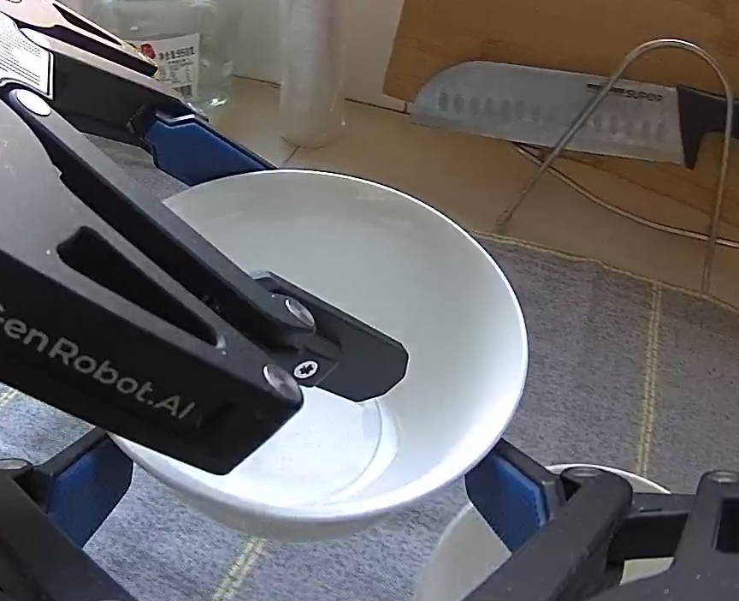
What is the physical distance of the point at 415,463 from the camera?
0.14 metres

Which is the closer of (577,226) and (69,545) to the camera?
(69,545)

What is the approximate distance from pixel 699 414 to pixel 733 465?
3.5cm

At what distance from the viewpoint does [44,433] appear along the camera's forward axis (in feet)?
0.86

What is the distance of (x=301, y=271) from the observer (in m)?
0.17

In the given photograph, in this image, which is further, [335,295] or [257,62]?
[257,62]

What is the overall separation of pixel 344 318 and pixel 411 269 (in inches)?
1.82

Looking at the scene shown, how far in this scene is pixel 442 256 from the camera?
16.7cm

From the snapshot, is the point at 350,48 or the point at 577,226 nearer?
the point at 577,226

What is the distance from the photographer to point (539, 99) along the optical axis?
0.36m

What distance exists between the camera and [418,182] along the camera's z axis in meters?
0.43

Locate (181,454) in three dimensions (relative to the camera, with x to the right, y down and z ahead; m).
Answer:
(-0.028, 0.023, 0.090)

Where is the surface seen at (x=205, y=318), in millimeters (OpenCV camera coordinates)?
(-23, 3, 89)

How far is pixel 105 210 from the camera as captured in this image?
0.10 meters

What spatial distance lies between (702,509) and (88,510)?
0.334 ft

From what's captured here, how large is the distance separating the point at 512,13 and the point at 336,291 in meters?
0.27

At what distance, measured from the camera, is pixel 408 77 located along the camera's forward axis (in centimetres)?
39.6
